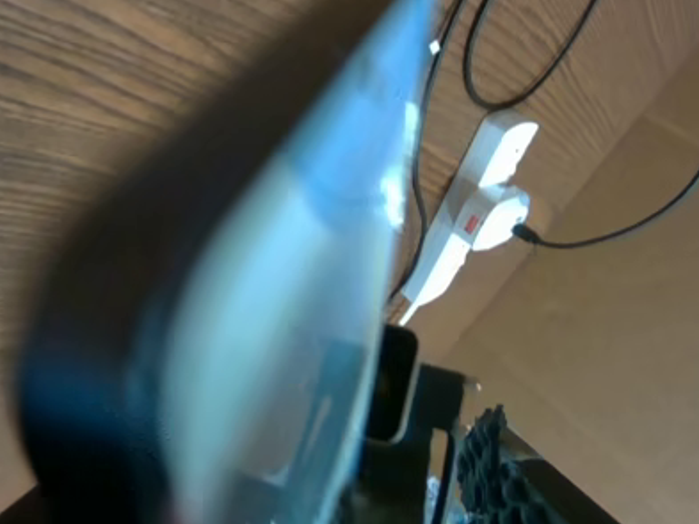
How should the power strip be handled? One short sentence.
Grip it by its plastic body, keep it dry and avoid tugging on the cables.
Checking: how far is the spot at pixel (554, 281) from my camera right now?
It's about 33.5 inches away.
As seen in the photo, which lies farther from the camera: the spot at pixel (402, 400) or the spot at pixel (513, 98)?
That would be the spot at pixel (513, 98).
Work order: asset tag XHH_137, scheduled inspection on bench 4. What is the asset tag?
XHH_137
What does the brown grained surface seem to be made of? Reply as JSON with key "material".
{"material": "wood or wood-look laminate"}
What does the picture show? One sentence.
A tilted view of a wood-grain surface with a white power strip, a plugged-in adapter and black cables beside a beige wall, partly blocked by a large blurry dark and bluish object up close.
